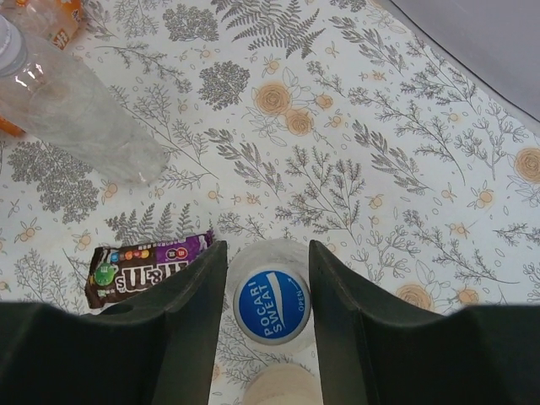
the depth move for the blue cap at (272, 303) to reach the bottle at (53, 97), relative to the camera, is farther
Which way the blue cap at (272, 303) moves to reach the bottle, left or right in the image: left.
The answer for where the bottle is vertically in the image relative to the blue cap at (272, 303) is up.
